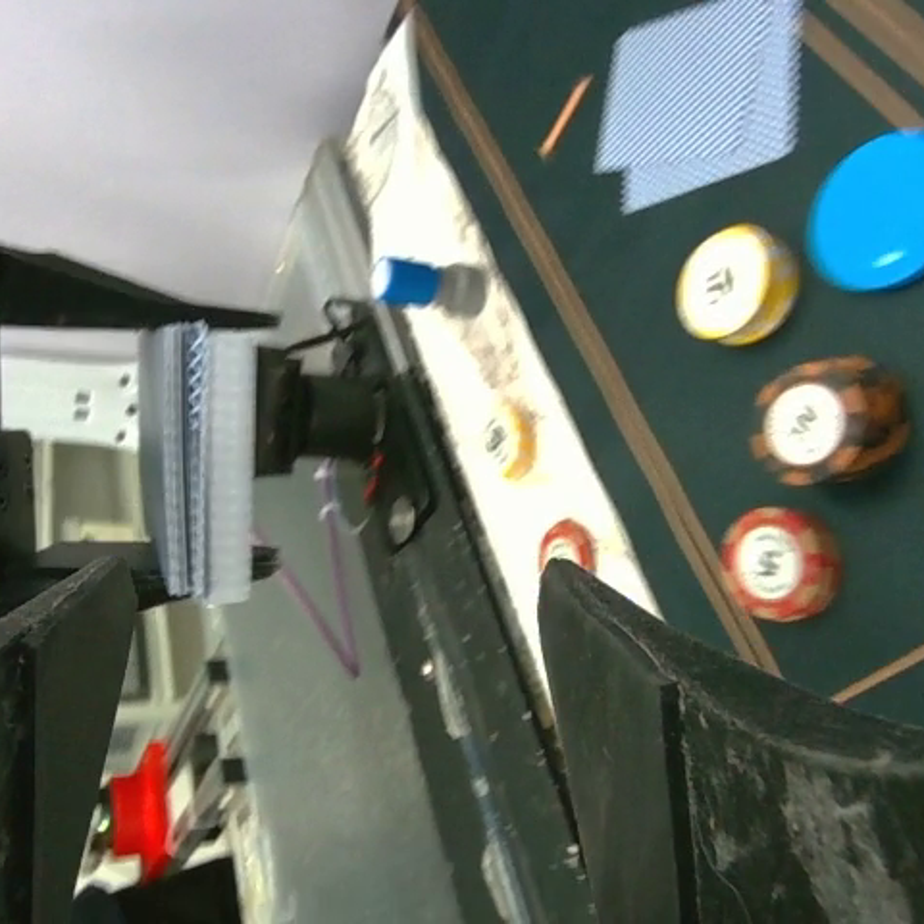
Left or right: where is the blue disc at column 894, row 201 relative to the jaws? Reply in plain English. -> The blue disc at column 894, row 201 is positioned to the gripper's right.
Checking alignment with the red-and-white chip at column 780, row 553: does the arm go left or right? Reply in plain English. -> The lateral correction needed for the red-and-white chip at column 780, row 553 is to the right.
Work out how far the blue disc at column 894, row 201 is from the camera's viewpoint. Reply in plain English. -> The blue disc at column 894, row 201 sits 266 millimetres from the camera.
